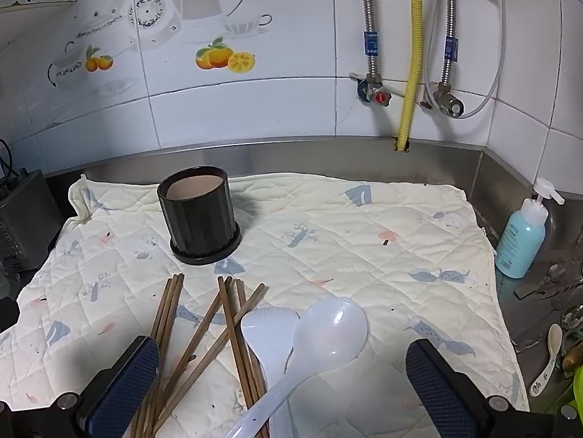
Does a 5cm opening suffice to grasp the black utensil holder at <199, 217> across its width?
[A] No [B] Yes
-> A
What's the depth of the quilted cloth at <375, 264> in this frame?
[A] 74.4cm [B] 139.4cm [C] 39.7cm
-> C
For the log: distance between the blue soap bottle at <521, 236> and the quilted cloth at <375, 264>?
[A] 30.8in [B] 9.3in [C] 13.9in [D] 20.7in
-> B
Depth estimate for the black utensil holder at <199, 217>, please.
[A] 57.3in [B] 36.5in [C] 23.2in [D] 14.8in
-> D
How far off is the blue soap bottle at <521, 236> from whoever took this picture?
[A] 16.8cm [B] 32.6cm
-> B
